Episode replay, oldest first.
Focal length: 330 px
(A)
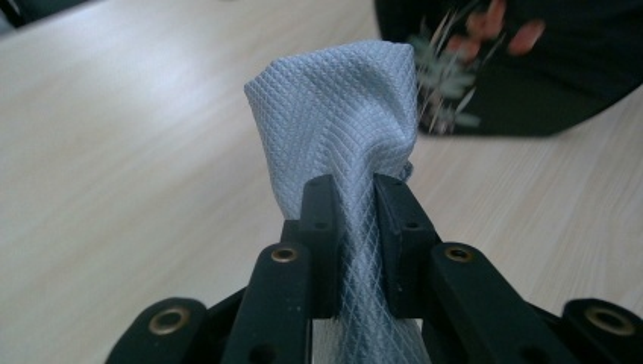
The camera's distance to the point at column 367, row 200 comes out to 9.8 centimeters.
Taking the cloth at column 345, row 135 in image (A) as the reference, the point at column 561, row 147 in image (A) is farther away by 14.4 centimeters.
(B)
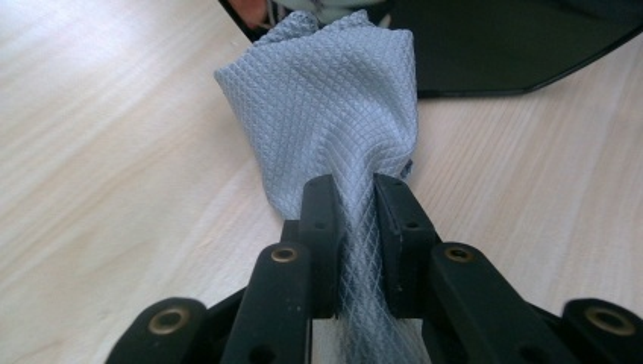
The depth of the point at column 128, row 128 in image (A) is 26.0 centimeters.
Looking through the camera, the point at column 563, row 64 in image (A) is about 20.9 centimeters away.
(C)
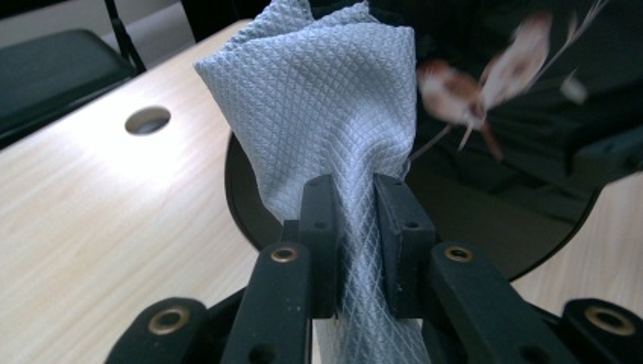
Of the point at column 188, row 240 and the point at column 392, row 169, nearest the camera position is the point at column 392, row 169.
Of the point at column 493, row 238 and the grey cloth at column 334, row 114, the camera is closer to the grey cloth at column 334, row 114.
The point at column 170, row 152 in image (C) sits 33.6 centimeters from the camera.
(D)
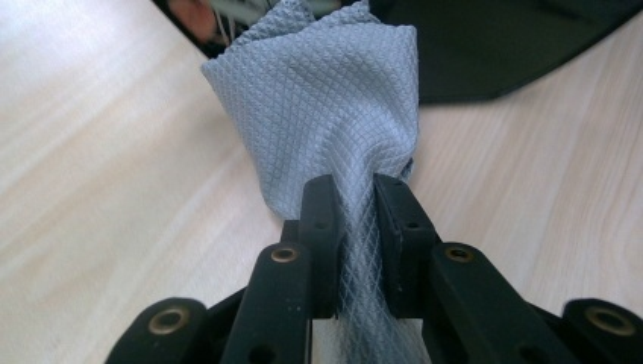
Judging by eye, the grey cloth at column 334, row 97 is 9.1 centimeters from the camera.
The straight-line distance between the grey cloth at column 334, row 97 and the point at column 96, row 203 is 10.1 centimeters.
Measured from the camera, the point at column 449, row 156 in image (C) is 14.9 centimeters away.
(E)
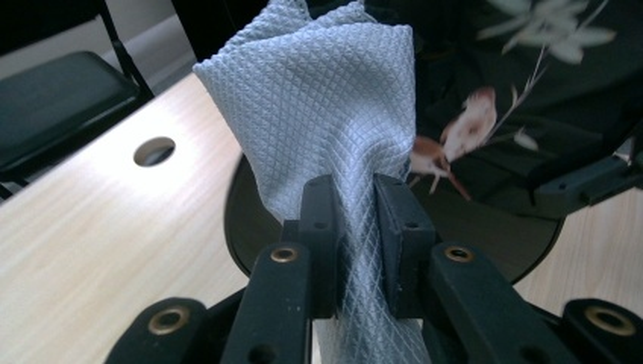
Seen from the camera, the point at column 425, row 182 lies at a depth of 16.0 centimeters.
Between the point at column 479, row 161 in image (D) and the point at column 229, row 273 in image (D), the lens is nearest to the point at column 229, row 273 in image (D).
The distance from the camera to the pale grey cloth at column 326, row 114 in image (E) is 9.8 centimeters.
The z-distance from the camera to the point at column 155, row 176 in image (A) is 23.4 centimeters.
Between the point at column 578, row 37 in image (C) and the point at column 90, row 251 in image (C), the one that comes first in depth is the point at column 578, row 37 in image (C).
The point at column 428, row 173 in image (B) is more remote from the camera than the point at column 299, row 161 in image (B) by 3.7 centimeters.
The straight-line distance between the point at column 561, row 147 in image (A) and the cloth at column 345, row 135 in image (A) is 23.1 centimeters.
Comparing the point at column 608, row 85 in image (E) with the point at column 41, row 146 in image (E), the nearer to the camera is the point at column 608, row 85 in image (E).
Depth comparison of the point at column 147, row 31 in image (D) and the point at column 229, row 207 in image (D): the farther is the point at column 147, row 31 in image (D).
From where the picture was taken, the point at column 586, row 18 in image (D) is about 13.2 centimeters away.
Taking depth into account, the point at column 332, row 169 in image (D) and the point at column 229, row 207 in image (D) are 5.3 centimeters apart.
